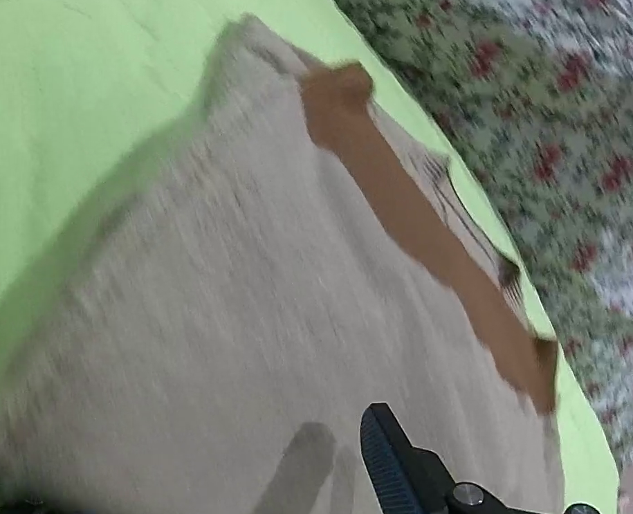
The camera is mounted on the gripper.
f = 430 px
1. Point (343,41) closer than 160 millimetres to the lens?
no
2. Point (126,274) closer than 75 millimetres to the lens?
no
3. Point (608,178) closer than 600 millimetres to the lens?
yes
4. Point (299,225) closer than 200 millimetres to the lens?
yes
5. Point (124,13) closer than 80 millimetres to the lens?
no
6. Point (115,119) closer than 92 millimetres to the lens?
no
